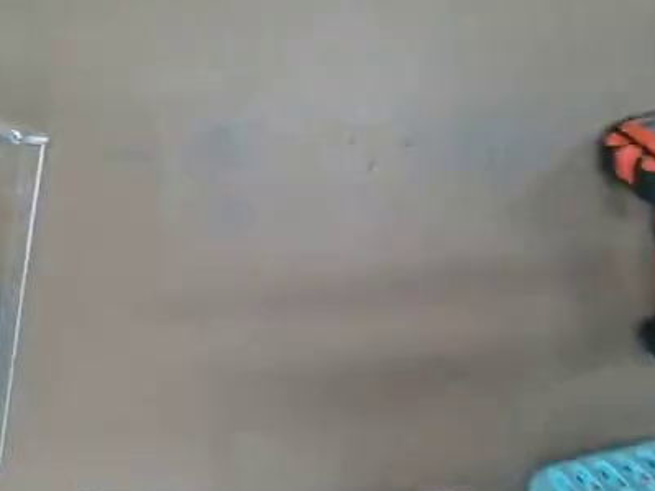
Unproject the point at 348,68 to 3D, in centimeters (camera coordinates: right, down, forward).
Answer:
(1.7, -14.1, 52.4)

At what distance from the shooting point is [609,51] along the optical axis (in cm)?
51.5

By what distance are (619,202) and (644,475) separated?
8.75 inches

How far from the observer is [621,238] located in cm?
52.9

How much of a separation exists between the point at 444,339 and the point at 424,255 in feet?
0.245

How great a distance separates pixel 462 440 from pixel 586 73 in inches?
12.69

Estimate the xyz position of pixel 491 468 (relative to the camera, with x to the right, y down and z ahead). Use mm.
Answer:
(147, 200, 554)

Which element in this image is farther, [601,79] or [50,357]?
[50,357]

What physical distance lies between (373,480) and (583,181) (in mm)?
314

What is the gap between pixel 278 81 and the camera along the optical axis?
52.8cm

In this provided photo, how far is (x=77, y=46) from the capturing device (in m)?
0.531

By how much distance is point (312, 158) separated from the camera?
1.749 feet

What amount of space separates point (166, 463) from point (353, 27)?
0.412 meters

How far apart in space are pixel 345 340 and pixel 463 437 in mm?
137

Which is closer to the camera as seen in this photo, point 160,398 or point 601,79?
point 601,79

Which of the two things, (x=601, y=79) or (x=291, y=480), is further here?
(x=291, y=480)

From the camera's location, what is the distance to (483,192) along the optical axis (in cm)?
53.0

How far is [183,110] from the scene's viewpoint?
20.98 inches

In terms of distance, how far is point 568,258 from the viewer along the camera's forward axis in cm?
53.2

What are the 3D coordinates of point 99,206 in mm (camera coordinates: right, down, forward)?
(-195, -33, 544)

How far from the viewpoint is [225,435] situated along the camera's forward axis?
0.562m
